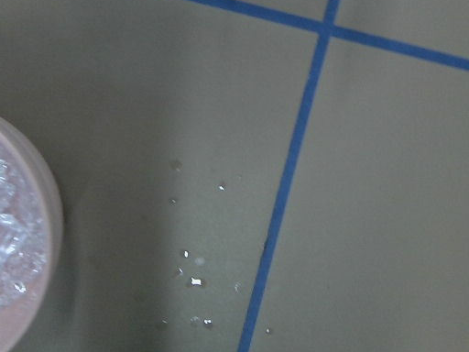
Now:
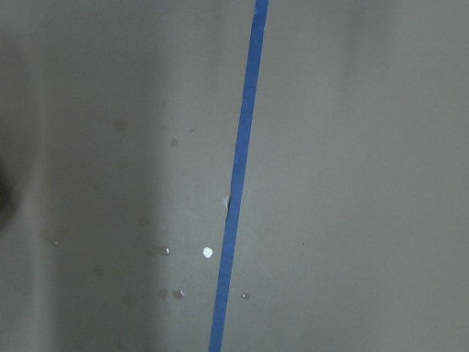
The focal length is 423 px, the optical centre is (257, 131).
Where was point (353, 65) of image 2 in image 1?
[388, 132]
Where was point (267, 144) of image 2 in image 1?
[305, 194]
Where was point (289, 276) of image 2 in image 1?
[311, 316]
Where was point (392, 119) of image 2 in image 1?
[418, 183]
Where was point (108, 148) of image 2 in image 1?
[163, 184]
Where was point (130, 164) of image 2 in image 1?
[181, 200]
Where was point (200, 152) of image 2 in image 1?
[245, 195]
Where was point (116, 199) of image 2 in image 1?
[164, 230]
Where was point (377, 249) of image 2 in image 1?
[393, 299]
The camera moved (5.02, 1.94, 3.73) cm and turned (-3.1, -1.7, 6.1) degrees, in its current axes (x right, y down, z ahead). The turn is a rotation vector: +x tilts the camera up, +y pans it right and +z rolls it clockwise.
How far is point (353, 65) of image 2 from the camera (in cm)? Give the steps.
Match in image 1: (388, 132)
Lens distortion: small
With the camera's turn undone = (388, 132) rotated by (3.1, 1.7, -6.1) degrees = (400, 94)
Parallax in x = 400 - 353 = 47 px
Pixels from centre = 400 - 257 = 143 px
Depth = (focal length · move right - pixels from centre · move ahead) / parallax = (423 · 5.02 - 143 · 3.73) / 47 = (2123.46 - 533.39) / 47 = 1590.07 / 47 = 33.8 cm
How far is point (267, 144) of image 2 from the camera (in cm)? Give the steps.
Match in image 1: (305, 194)
Lens distortion: small
With the camera's turn undone = (305, 194) rotated by (3.1, 1.7, -6.1) degrees = (323, 165)
Parallax in x = 323 - 267 = 56 px
Pixels from centre = 323 - 257 = 66 px
Depth = (focal length · move right - pixels from centre · move ahead) / parallax = (423 · 5.02 - 66 · 3.73) / 56 = (2123.46 - 246.18) / 56 = 1877.28 / 56 = 33.5 cm
